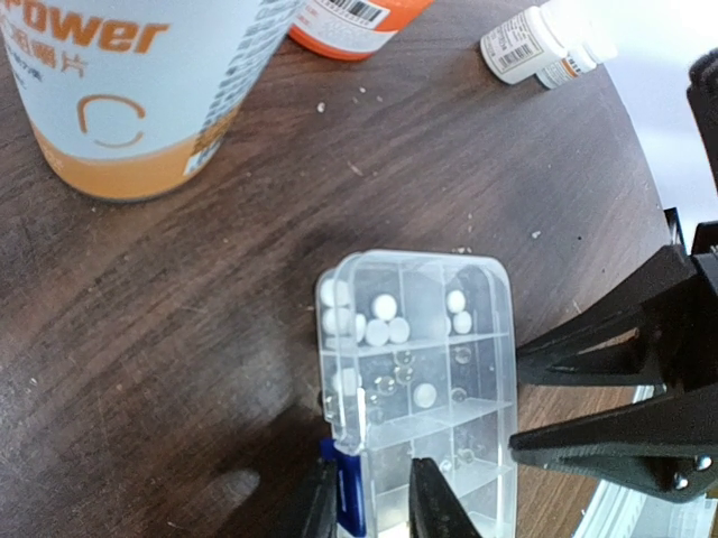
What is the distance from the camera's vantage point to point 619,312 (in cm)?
11.0

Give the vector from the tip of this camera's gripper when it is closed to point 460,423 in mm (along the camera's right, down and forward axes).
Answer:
(29, -6, 24)

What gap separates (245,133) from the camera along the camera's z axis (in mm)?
102

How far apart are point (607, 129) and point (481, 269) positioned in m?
0.297

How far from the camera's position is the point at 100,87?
3.7 cm

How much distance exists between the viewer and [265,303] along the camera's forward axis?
0.328 ft

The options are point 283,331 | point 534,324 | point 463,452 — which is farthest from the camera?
point 534,324

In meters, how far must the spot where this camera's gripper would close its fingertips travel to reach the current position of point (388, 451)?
0.014

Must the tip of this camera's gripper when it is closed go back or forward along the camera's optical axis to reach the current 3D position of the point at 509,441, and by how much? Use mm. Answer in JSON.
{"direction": "forward", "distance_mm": 19}

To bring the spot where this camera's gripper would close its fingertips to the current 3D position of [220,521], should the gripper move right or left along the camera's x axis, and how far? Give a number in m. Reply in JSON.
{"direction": "left", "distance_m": 0.041}

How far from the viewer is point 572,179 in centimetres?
22.2

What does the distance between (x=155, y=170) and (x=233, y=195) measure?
0.032 meters

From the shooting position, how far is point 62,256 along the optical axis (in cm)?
7.1

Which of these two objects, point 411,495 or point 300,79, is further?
point 300,79

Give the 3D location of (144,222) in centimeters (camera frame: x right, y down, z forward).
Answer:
(-5.7, -1.5, 8.4)

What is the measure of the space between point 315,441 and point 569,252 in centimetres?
17.7

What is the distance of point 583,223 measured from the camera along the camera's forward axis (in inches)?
8.70

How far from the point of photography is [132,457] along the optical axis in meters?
0.074

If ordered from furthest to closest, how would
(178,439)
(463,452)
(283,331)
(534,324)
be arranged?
(534,324) > (463,452) > (283,331) > (178,439)

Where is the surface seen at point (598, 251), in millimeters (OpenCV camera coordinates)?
(159, -20, 230)

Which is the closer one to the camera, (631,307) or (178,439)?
(178,439)

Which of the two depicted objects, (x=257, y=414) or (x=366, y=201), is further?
(x=366, y=201)

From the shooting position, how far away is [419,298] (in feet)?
0.409

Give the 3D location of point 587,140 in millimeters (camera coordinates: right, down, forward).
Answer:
(175, -113, 255)

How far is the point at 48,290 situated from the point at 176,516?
65 mm

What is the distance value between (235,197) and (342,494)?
0.085m

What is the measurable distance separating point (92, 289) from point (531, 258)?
0.178 meters
